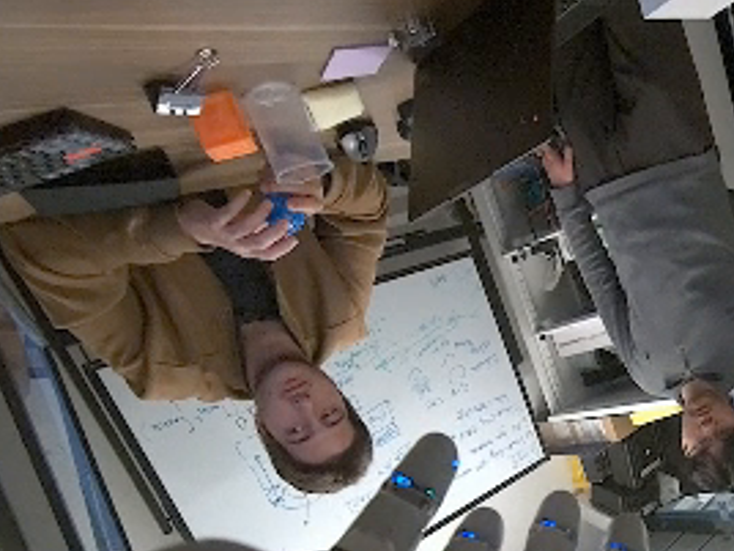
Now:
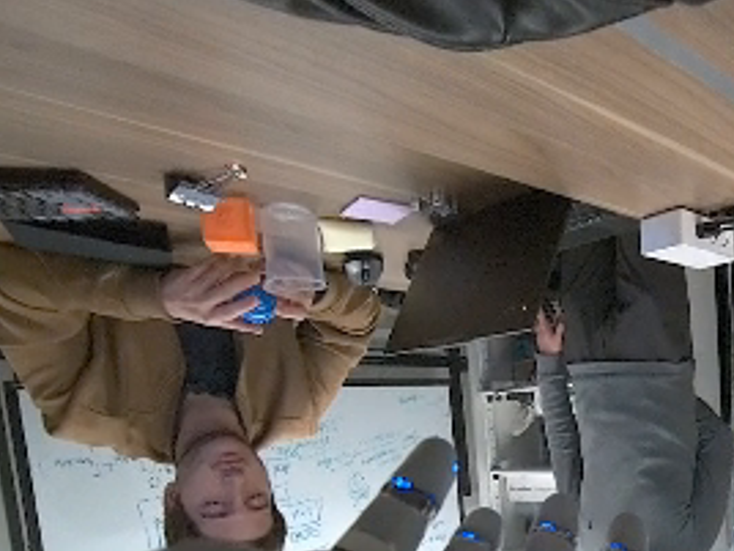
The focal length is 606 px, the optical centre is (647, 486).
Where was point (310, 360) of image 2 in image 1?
[337, 259]
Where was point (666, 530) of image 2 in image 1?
[724, 339]
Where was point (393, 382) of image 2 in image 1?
[419, 267]
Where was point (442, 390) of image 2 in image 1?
[467, 262]
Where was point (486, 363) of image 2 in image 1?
[501, 220]
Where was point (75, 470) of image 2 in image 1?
[172, 430]
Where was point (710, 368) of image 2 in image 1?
[733, 147]
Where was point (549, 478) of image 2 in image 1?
[596, 322]
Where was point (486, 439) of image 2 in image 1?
[522, 303]
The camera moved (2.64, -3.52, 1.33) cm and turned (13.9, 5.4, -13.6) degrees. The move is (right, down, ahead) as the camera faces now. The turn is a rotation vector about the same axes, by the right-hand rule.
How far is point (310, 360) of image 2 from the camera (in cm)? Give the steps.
In image 1: (337, 259)
Lens distortion: small, but non-square pixels can throw off triangulation
Depth: about 124.3 cm
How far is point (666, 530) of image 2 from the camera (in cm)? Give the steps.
In image 1: (724, 339)
Lens distortion: small, but non-square pixels can throw off triangulation
Depth: about 160.5 cm
